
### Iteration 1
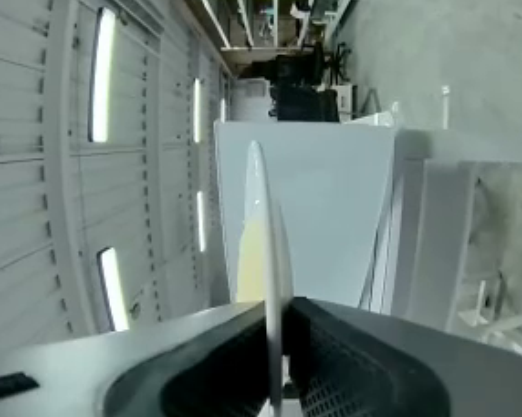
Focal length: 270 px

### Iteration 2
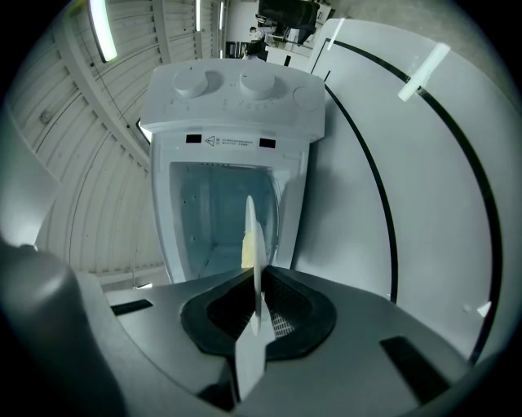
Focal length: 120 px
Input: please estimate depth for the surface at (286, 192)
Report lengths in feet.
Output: 0.6 feet.
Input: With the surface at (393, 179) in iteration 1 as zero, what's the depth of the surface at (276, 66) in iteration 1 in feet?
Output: 10.3 feet.
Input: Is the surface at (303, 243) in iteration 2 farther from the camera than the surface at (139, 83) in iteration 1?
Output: No.
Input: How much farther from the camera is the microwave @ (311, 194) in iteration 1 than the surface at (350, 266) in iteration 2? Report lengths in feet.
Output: 0.9 feet.
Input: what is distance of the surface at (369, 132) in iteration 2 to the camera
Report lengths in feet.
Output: 0.3 feet.
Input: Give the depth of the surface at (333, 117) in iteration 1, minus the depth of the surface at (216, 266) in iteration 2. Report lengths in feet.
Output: 7.1 feet.
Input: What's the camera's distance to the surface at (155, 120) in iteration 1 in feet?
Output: 11.6 feet.
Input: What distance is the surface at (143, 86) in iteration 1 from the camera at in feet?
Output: 10.9 feet.
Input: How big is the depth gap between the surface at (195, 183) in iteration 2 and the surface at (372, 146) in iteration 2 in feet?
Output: 0.7 feet.
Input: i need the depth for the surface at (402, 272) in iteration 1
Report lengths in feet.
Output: 1.4 feet.
